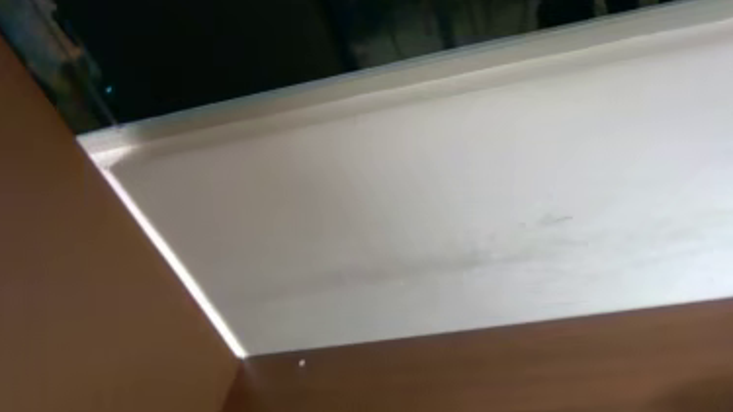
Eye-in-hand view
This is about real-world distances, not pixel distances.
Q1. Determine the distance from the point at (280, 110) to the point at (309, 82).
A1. 4.6 cm

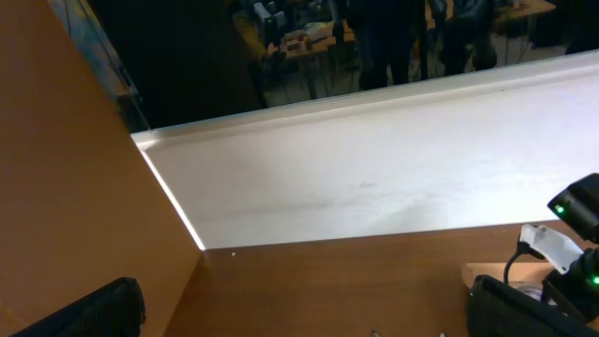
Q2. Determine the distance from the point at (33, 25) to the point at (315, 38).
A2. 53.9 cm

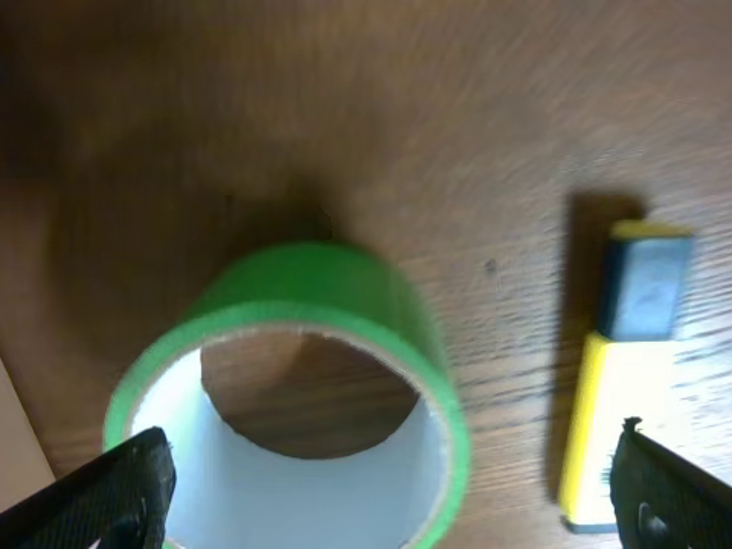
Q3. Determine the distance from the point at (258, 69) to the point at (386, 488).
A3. 13.2 cm

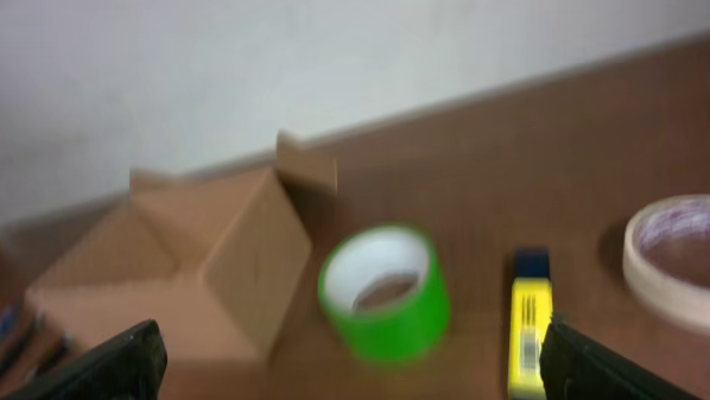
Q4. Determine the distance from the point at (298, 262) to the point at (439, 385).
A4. 18.3 cm

